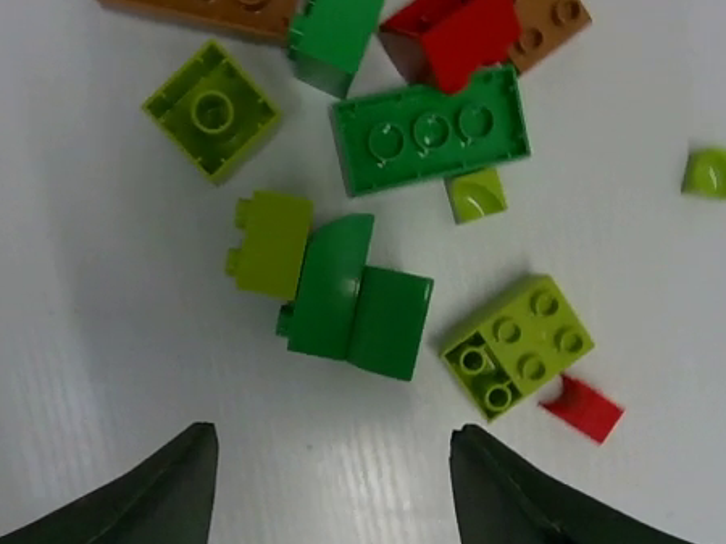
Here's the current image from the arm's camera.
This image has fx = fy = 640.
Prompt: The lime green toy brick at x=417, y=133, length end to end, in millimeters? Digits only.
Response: 65

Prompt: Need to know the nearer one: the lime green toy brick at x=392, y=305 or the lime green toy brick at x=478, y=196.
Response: lime green toy brick at x=392, y=305

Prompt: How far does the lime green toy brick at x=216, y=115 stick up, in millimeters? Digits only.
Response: 20

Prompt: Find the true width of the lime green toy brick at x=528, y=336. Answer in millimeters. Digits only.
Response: 46

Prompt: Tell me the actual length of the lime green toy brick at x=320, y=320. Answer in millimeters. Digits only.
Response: 43

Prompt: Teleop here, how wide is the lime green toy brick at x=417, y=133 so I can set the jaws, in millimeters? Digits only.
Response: 31

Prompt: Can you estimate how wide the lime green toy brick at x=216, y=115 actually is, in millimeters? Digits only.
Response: 34

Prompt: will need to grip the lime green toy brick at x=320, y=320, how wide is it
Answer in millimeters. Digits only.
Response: 19

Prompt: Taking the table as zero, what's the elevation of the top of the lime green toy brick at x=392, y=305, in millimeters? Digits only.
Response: 45

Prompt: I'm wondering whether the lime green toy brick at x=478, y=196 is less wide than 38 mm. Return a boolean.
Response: True

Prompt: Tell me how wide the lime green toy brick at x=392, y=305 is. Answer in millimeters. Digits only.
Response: 22

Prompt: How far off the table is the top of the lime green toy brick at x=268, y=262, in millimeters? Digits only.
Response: 30

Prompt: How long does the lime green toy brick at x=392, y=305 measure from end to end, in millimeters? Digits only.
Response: 32

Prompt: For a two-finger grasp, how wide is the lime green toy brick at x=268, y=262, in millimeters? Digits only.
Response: 19

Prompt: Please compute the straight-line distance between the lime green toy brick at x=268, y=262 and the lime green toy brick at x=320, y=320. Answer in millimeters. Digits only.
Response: 24

